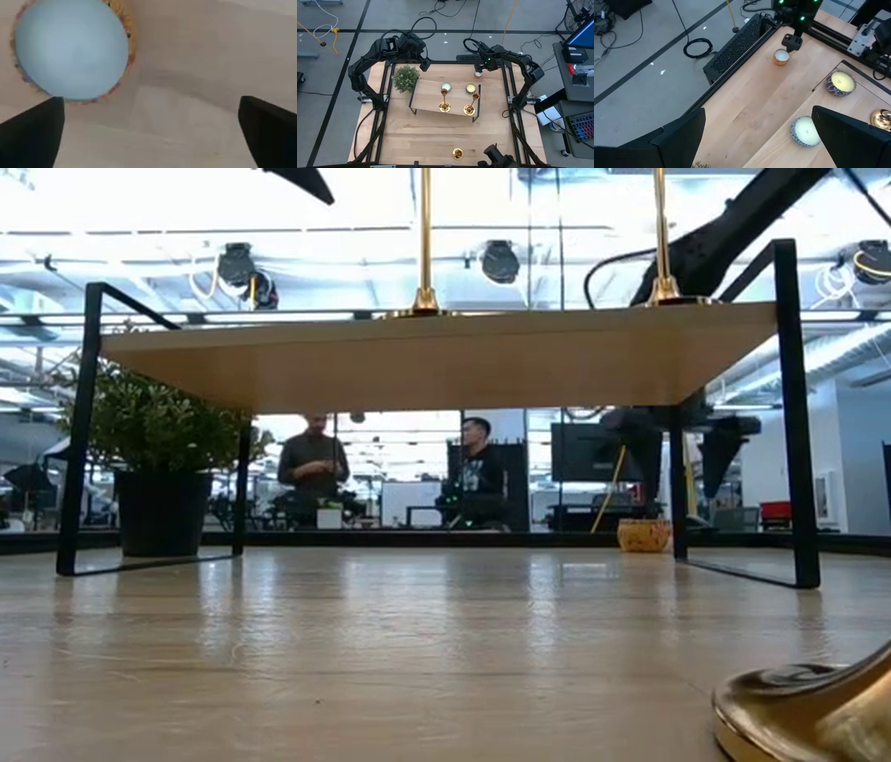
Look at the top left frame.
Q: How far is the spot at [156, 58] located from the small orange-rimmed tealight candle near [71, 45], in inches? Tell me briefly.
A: Around 2.3 inches, point to point.
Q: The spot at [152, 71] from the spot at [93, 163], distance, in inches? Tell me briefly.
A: Around 3.2 inches, point to point.
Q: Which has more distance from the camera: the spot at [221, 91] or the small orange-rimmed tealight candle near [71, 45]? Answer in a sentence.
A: I think the spot at [221, 91].
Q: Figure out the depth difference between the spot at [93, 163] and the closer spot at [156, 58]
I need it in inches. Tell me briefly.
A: 1.1 inches, approximately.
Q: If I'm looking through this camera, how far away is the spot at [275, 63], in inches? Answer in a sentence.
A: The spot at [275, 63] sits about 6.9 inches away.
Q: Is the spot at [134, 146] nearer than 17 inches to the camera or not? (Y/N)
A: Y
